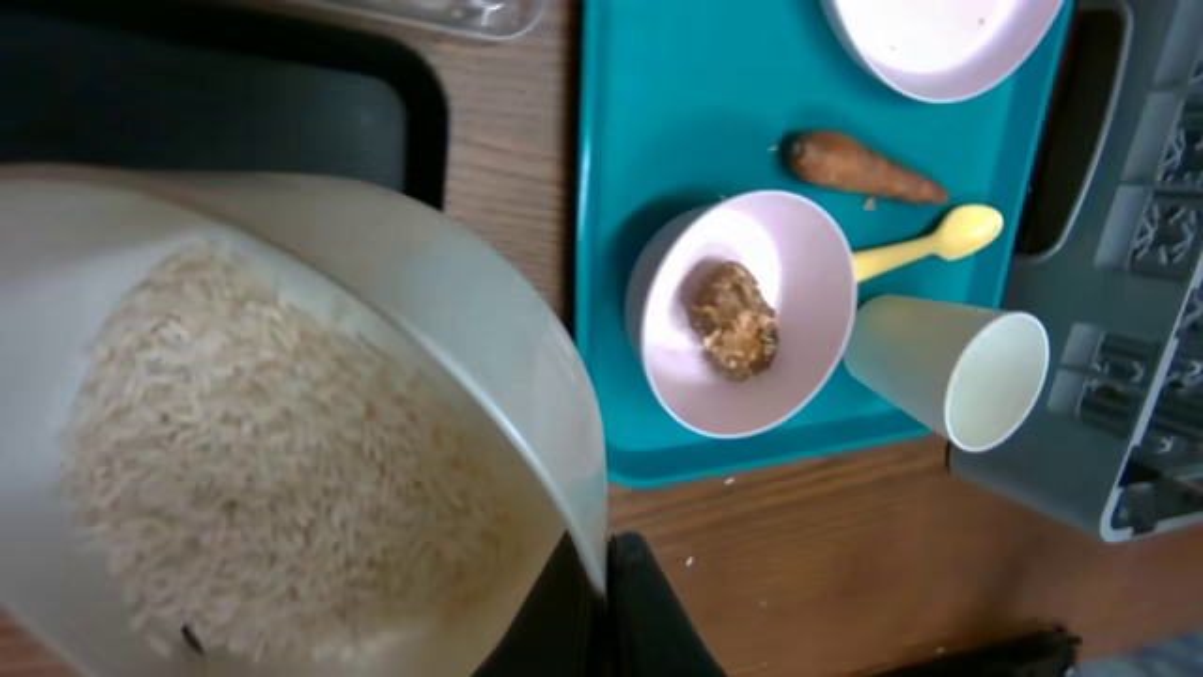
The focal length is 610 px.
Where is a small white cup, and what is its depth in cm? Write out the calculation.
Position in the image: (950, 358)
Edges: (937, 431), (954, 304)
Span in pixels = √((954 − 937)² + (431 − 304)²) = 128 px
True span ≈ 6.9 cm
Depth = focal length × true span ÷ span in pixels = 610 × 6.9 ÷ 128 = 32.9 cm
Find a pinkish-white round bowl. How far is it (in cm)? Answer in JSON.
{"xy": [765, 228], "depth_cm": 30.1}
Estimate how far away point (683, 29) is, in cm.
28.2
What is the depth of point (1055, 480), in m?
0.392
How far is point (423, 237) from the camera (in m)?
0.078
